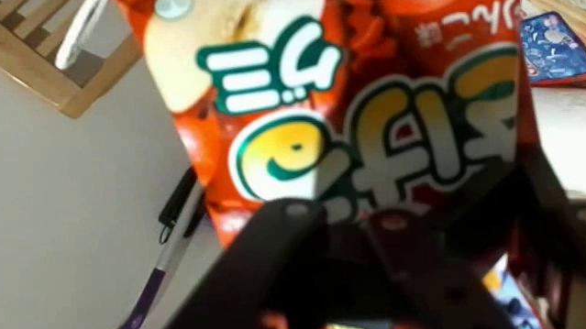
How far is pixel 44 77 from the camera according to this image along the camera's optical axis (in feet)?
4.225

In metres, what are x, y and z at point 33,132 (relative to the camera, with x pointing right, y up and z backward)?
(-0.471, 0.062, -1.322)

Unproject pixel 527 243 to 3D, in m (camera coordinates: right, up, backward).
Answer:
(0.042, -0.014, -0.116)

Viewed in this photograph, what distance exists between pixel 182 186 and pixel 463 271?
1441mm

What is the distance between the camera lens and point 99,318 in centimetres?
142.5

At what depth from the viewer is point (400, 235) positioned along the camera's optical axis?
0.119 m

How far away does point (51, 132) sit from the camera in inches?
52.84

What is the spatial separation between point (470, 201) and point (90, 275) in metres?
1.358

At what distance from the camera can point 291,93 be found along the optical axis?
144 mm

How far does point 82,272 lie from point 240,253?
1.358 meters

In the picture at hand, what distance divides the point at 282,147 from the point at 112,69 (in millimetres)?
1274

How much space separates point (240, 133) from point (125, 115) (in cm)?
132.1

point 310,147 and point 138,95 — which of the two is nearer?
point 310,147

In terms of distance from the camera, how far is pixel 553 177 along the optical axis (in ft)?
0.467

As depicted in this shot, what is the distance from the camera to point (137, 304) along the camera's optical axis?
1.471 metres

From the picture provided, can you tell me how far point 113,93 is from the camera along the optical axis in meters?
1.405

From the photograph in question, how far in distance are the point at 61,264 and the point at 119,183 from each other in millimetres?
184

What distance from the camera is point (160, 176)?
1.487m

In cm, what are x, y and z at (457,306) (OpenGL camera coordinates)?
(2.4, -2.1, -9.7)
